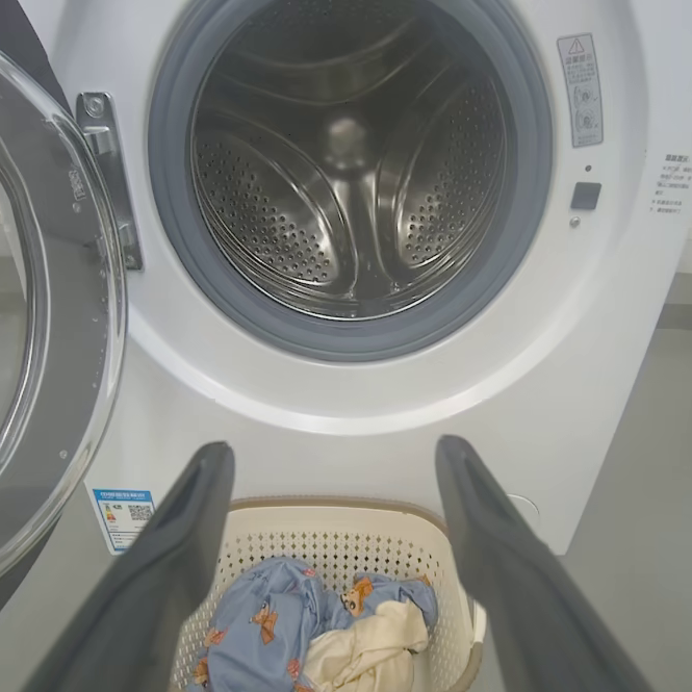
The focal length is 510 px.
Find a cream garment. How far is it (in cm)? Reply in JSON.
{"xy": [360, 658], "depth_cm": 46.9}
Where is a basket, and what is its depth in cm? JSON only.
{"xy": [355, 536], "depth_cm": 57.6}
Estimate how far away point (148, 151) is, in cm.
40.5
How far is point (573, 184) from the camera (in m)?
0.425
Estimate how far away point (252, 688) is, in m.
0.457
